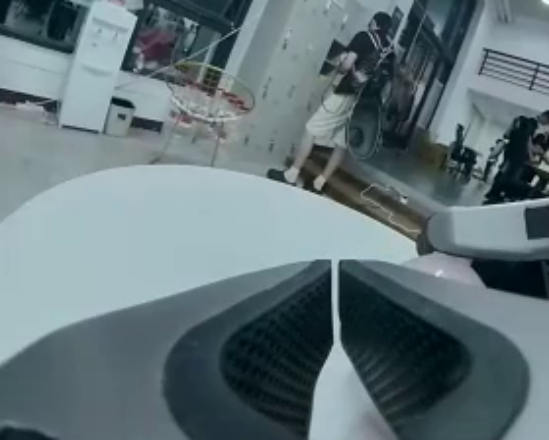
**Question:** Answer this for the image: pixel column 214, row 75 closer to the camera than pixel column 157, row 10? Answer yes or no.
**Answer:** no

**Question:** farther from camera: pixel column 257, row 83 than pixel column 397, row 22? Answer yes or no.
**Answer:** no

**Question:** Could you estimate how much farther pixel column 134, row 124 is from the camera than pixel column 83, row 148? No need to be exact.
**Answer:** around 61 cm

